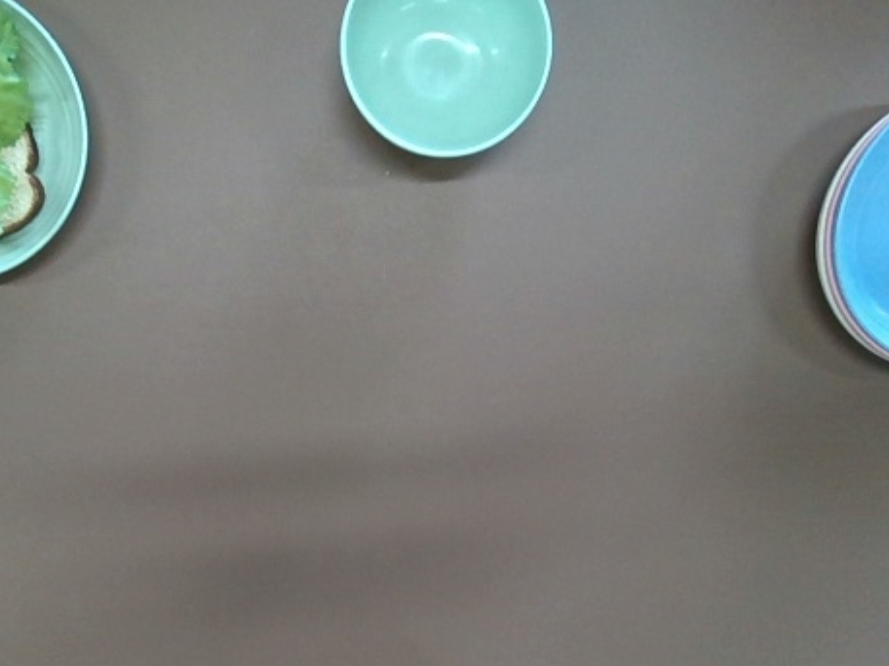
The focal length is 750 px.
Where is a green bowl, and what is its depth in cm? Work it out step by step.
Position in the image: (448, 31)
Endpoints: (341, 55), (551, 55)
Apparent size = 551 - 341 = 210 px
Physical size ≈ 13.4 cm
Distance = focal length × physical size / apparent size = 750 × 13.4 / 210 = 47.9 cm
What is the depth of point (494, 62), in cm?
50.3
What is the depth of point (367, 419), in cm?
56.3
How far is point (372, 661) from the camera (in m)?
0.595
